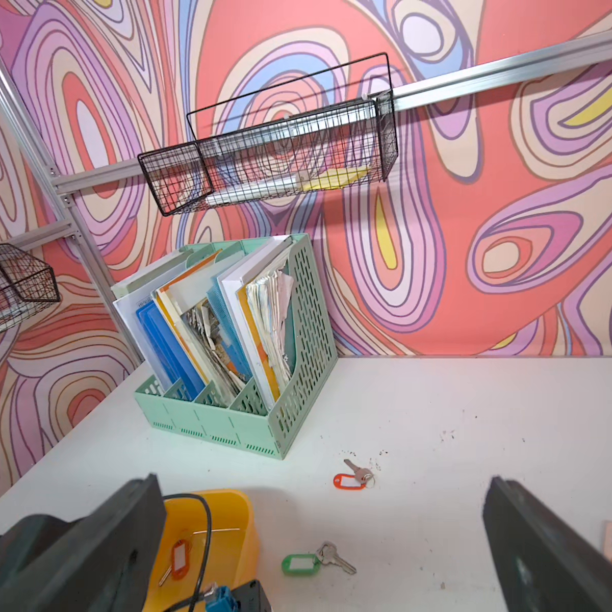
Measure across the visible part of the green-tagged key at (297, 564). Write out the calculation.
Real size ≈ 4.9 cm
Endpoints: (282, 564), (320, 564)
Apparent size = 320 − 282 = 38 px
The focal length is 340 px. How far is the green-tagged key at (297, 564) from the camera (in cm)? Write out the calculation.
Distance = focal length × real size / apparent size = 340 × 4.9 / 38 = 43.8 cm
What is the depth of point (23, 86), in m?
0.73
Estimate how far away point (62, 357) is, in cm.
79.5
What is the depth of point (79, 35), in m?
0.65
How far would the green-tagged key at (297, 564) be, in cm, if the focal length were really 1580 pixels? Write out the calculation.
Distance = focal length × real size / apparent size = 1580 × 4.9 / 38 = 203.7 cm
